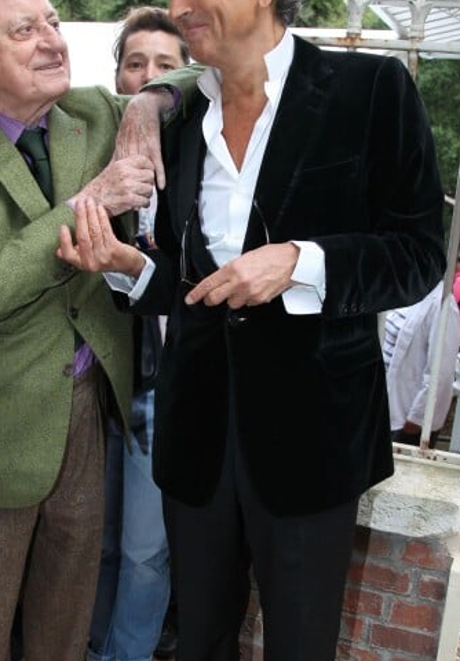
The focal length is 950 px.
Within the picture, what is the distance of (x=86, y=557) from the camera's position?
2.46m

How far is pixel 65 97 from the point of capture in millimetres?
2455

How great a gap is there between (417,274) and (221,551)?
2.56 ft

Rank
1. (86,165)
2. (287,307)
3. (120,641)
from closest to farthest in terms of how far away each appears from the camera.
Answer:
(287,307) → (86,165) → (120,641)

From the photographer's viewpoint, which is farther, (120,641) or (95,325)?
(120,641)

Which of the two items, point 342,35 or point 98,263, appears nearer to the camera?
point 98,263

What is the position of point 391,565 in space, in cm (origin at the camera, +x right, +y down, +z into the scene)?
(44, 64, 255)

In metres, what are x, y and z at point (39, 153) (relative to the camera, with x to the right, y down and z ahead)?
(-0.46, -0.43, 2.33)

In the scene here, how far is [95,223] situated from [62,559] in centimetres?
94

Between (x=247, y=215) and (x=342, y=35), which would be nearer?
(x=247, y=215)

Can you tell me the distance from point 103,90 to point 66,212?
1.76ft

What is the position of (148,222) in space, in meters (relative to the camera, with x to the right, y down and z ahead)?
(-0.20, -0.26, 2.29)

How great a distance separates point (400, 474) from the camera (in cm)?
257

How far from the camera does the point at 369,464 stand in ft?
7.12

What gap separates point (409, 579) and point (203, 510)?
2.33 feet

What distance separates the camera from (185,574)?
225 centimetres

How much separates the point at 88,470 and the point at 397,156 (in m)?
1.10

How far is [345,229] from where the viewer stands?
204cm

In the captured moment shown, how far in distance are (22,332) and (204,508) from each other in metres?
0.61

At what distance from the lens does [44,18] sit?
224cm

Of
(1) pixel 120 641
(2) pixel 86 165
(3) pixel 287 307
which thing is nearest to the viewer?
(3) pixel 287 307

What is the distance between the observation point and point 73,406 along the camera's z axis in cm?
239

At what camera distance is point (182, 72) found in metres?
2.40
